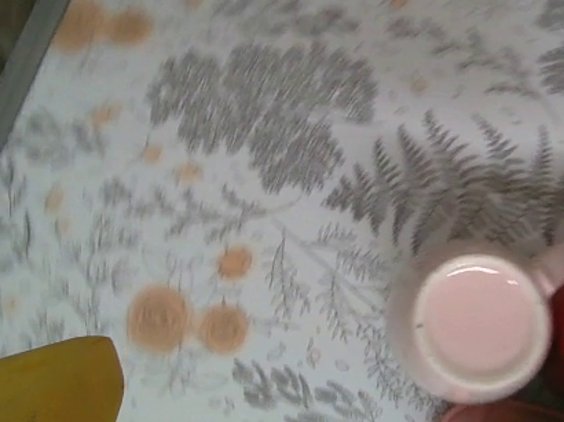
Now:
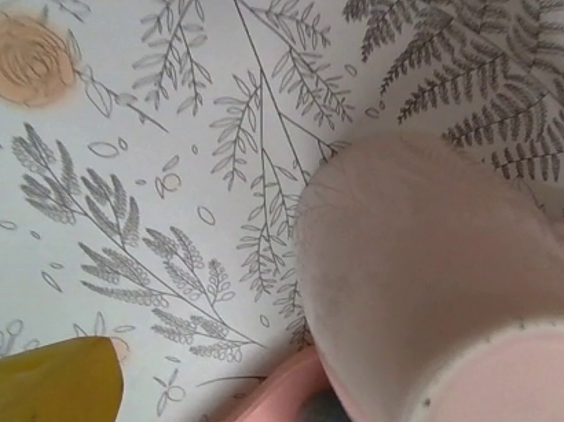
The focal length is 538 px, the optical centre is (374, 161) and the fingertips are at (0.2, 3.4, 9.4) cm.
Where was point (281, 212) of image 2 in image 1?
[381, 341]
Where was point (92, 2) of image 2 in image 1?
[241, 283]
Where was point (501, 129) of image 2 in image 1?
[474, 226]
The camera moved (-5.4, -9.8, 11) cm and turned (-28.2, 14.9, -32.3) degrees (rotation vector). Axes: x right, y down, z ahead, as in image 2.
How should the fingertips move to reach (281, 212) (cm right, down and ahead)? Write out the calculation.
Match in image 1: (381, 341)
Lens distortion: small
Corrected for the turn = (381, 341) rotated by (28.2, -14.9, 32.3) degrees = (220, 18)
Disparity in y = 18 - 212 = -194 px
Pixels from centre = 18 - 161 = -143 px
Depth = (focal length * move down - pixels from centre * move ahead) / disparity = (538 * (-9.8) - (-143) * 11) / (-194) = (-5272.4 - (-1573)) / (-194) = -3699.4 / (-194) = 19.1 cm
Right of the camera = (x - centre x) * depth / focal length = (281 - 374) * 19.1 / 538 = -3.3 cm
Down from the camera = (y - centre y) * depth / focal length = (212 - 161) * 19.1 / 538 = 1.8 cm
Offset = (right, down, depth) - fingertips = (-3.3, 1.8, 19.1) - (0.2, 3.4, 9.4) = (-3.5, -1.6, 9.7) cm
Between the fingers? no
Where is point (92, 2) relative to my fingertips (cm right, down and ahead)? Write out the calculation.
Match in image 1: (241, 283)
Lens distortion: small
Corrected for the turn = (241, 283) rotated by (28.2, -14.9, 32.3) degrees = (99, -128)
Disparity in y = -128 - 2 = -130 px
Pixels from centre = -128 - 161 = -289 px
Depth = (focal length * move down - pixels from centre * move ahead) / disparity = (538 * (-9.8) - (-289) * 11) / (-130) = (-5272.4 - (-3179)) / (-130) = -2093.4 / (-130) = 16.1 cm
Right of the camera = (x - centre x) * depth / focal length = (92 - 374) * 16.1 / 538 = -8.4 cm
Down from the camera = (y - centre y) * depth / focal length = (2 - 161) * 16.1 / 538 = -4.8 cm
Offset = (right, down, depth) - fingertips = (-8.4, -4.8, 16.1) - (0.2, 3.4, 9.4) = (-8.6, -8.2, 6.7) cm
Between the fingers? no
